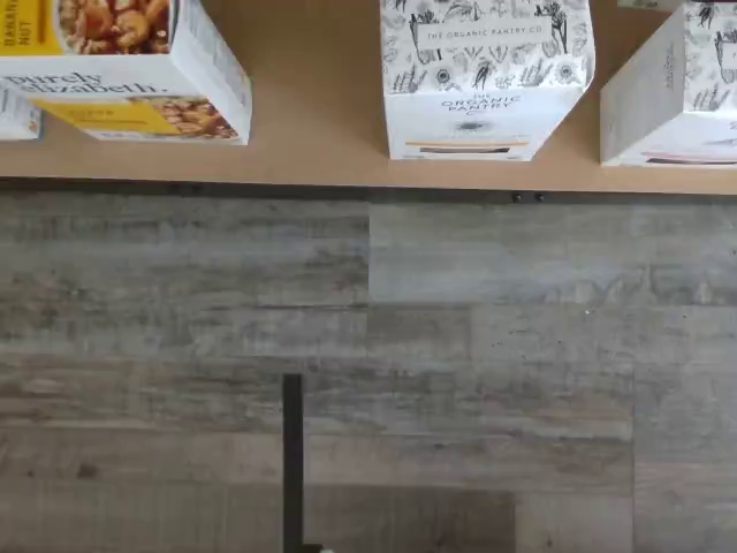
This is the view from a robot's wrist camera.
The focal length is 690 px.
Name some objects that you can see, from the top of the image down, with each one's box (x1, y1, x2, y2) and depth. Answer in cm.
- white patterned box: [380, 0, 595, 161]; 41.0 cm
- white patterned box: [601, 2, 737, 168]; 42.2 cm
- white patterned box: [0, 88, 41, 141]; 56.7 cm

